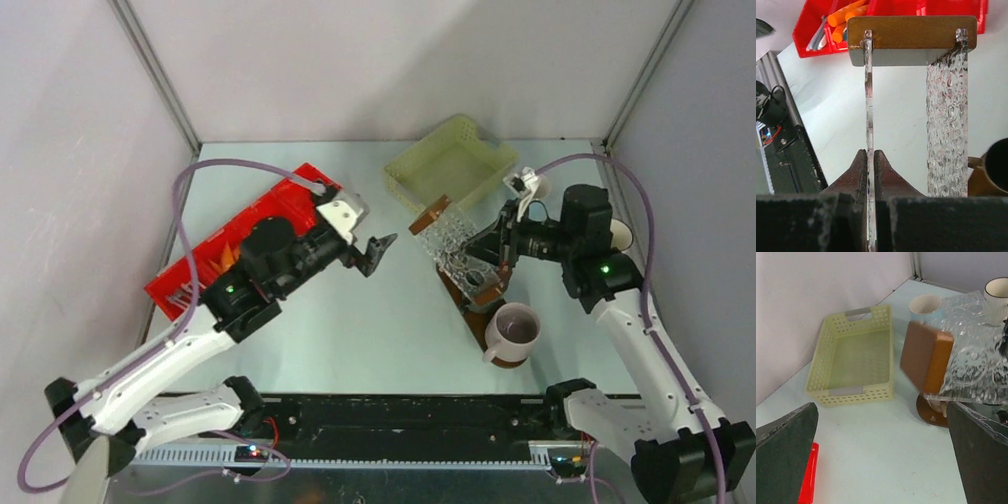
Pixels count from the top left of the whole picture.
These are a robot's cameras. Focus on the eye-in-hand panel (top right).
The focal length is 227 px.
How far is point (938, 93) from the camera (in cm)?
15.8
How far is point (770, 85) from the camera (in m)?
0.69
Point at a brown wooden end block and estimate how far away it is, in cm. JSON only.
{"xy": [913, 32], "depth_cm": 12.9}
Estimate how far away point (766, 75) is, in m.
0.73
